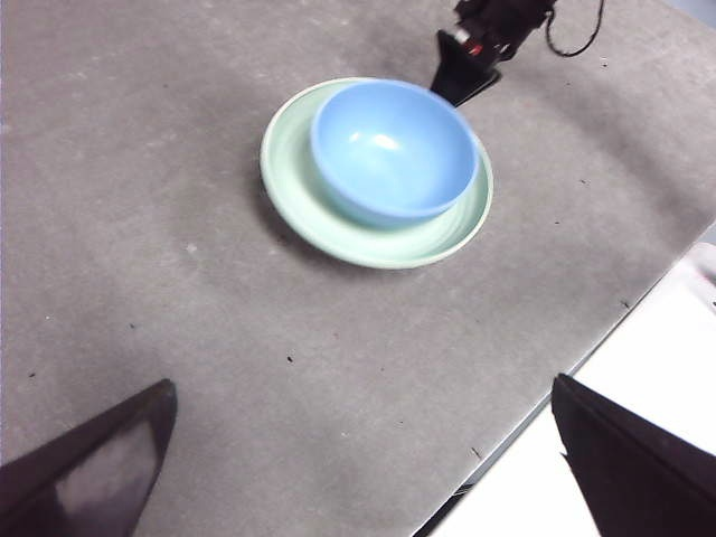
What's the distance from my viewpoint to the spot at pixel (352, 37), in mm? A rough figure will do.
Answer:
668 millimetres
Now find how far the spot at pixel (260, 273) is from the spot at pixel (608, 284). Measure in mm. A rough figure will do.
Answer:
331 millimetres
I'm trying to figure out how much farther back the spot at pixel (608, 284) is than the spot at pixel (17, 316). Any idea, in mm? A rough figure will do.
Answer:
107 millimetres
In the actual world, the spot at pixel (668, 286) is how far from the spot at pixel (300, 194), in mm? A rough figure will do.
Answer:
369 millimetres
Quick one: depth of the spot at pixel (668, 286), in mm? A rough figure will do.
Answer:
503 millimetres
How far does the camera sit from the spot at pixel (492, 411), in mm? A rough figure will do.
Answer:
400 millimetres
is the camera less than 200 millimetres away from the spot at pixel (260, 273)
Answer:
no
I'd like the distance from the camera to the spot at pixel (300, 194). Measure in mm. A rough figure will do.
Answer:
450 millimetres
